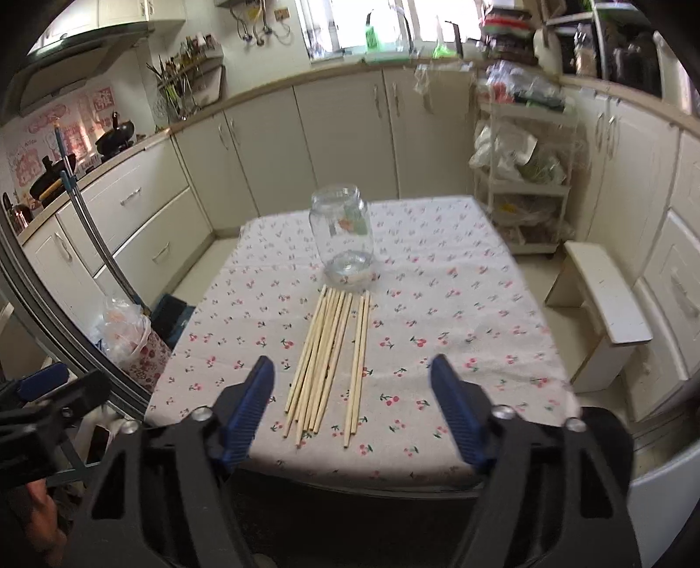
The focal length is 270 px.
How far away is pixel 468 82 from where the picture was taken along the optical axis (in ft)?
2.074

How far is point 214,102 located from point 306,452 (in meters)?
1.921

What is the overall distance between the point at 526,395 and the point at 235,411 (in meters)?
0.256

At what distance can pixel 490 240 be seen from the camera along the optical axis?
0.404 metres

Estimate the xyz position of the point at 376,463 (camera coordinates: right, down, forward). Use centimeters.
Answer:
(2.1, 15.2, 20.5)

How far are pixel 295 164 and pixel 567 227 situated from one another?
3.945 feet

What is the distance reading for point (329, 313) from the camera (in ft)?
1.195

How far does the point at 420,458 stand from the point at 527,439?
6.86 inches

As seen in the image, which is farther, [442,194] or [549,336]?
[442,194]

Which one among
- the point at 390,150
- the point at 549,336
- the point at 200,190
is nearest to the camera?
the point at 549,336

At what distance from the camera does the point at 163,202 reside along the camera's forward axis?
1.067m

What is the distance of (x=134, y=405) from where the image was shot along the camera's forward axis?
1.595ft

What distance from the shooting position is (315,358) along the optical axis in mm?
312

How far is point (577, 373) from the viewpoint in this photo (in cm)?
54.9

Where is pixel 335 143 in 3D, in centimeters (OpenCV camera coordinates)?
(-7.1, -63.5, 101.6)

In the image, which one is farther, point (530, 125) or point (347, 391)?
point (530, 125)

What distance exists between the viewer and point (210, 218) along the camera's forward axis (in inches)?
55.31

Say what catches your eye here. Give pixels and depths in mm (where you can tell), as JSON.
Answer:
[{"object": "worktop", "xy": [460, 306], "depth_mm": 324}, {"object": "clear glass jar", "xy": [344, 236]}]
